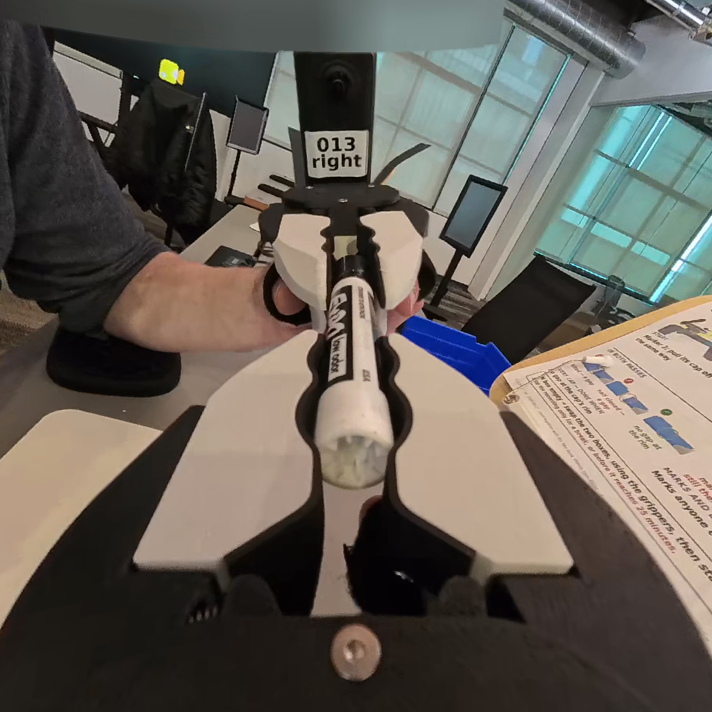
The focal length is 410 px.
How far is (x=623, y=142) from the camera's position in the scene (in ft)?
15.68

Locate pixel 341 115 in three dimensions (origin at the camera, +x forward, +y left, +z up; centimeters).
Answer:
(24.3, 0.8, 13.9)

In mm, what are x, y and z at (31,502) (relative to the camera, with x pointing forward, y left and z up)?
(296, 233, -106)

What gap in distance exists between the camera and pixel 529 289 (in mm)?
1495

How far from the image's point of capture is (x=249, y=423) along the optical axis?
3.50 inches

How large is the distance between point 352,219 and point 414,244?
0.07m

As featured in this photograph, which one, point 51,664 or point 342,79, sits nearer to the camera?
point 51,664

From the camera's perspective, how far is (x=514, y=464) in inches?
3.17

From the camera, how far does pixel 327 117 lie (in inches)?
9.57

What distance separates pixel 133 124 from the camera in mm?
2108

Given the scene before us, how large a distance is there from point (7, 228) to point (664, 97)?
489.4 centimetres

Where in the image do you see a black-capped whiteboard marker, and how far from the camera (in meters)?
(352, 382), 0.096 meters

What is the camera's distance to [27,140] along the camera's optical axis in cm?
30.4

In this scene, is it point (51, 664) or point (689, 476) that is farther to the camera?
point (689, 476)

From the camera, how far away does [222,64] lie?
10.629ft

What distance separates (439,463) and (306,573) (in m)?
0.29

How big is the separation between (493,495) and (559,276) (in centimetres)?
150.0

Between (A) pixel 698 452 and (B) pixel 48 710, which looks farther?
(A) pixel 698 452
